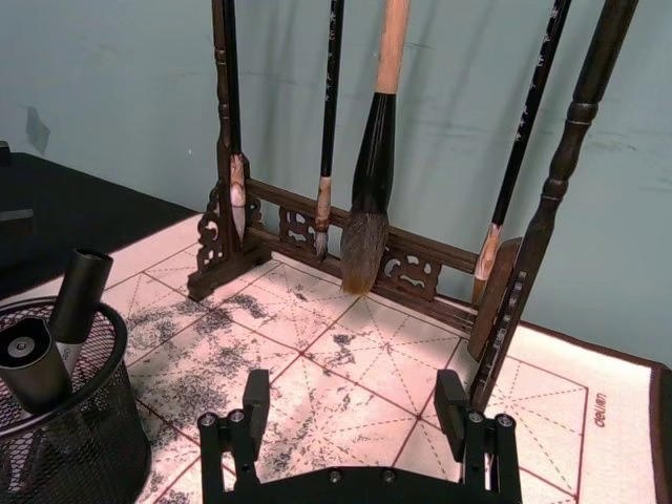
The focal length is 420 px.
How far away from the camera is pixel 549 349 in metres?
0.347

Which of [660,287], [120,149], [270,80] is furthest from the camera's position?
[120,149]

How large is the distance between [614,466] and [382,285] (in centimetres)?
18.6

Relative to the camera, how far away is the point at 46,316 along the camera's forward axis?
0.225m

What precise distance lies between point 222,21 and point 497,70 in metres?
0.209

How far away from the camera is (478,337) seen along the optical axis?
0.276m

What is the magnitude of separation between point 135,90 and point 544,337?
1.767 ft

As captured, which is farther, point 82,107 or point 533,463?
point 82,107

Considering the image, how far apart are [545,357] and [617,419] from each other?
6.4 centimetres

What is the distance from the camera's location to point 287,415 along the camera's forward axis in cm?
27.8

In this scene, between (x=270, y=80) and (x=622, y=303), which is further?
(x=270, y=80)

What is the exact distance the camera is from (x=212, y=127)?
0.484 metres

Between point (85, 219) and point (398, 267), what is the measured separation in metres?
0.401

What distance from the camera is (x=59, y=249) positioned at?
1.435 ft

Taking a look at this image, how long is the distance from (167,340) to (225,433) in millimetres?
222

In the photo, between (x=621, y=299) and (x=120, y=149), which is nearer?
(x=621, y=299)

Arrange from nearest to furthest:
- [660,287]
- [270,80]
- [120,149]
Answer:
[660,287]
[270,80]
[120,149]

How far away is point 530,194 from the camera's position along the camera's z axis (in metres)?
0.344

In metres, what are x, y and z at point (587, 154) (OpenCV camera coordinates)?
(0.194, -0.075, 0.314)

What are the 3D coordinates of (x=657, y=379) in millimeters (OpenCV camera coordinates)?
(252, 99, 319)

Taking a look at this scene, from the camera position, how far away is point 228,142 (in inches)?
12.88

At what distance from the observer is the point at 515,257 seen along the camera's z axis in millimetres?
247

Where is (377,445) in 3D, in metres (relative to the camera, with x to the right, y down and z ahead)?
(0.028, 0.124, 0.263)
